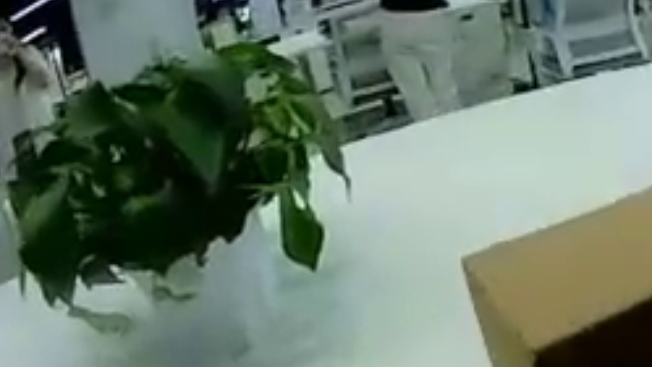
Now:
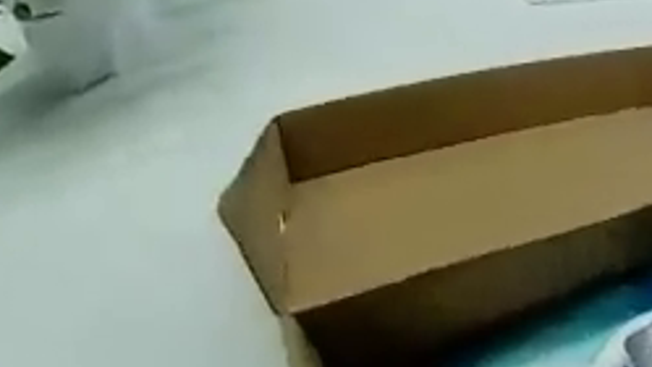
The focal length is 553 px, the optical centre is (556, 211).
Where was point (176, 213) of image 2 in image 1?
out of view
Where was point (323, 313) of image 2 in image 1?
out of view
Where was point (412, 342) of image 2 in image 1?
out of view
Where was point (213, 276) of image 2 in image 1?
out of view
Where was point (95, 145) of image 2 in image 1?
out of view
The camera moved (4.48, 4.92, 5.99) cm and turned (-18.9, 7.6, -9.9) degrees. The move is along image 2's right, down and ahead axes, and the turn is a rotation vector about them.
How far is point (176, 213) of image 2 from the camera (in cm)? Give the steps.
Same point in image 1: out of view, so can't triangulate
Estimated depth ≈ 28.5 cm
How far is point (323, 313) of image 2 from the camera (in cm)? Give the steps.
Same point in image 1: out of view, so can't triangulate
Estimated depth ≈ 15.7 cm
